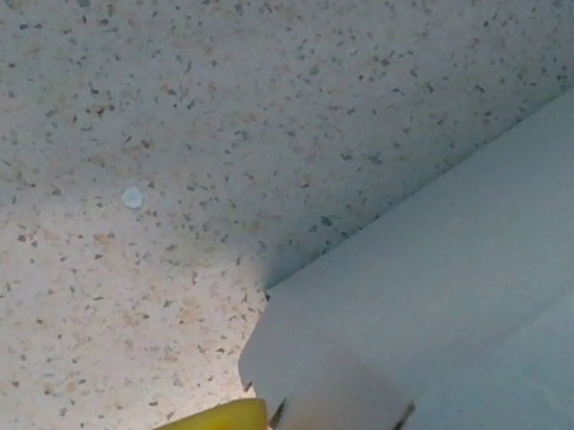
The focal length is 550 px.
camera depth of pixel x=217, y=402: 8.1 inches
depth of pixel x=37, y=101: 7.7 inches
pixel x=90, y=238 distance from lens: 7.8 inches
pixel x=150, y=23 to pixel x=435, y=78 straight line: 4.4 inches
